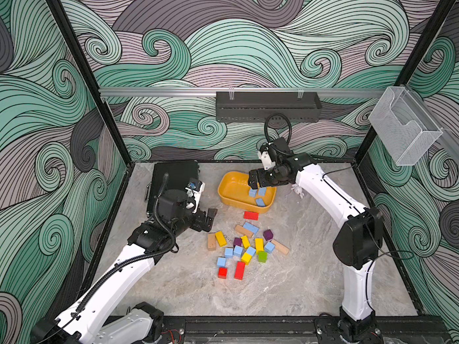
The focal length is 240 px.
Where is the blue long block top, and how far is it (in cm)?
(251, 227), 98.0 cm
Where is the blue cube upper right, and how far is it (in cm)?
(269, 247), 90.8 cm
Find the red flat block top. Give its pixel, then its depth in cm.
(248, 215), 104.2 cm
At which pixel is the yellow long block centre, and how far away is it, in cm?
(259, 244), 93.3 cm
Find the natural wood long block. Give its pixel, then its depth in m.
(280, 247), 0.927 m
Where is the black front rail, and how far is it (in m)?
(191, 331), 0.760 m
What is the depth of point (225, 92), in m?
0.949
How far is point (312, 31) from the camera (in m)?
0.825
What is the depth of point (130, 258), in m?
0.480
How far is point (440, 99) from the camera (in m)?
0.784
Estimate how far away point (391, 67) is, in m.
0.911
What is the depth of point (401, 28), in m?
0.811
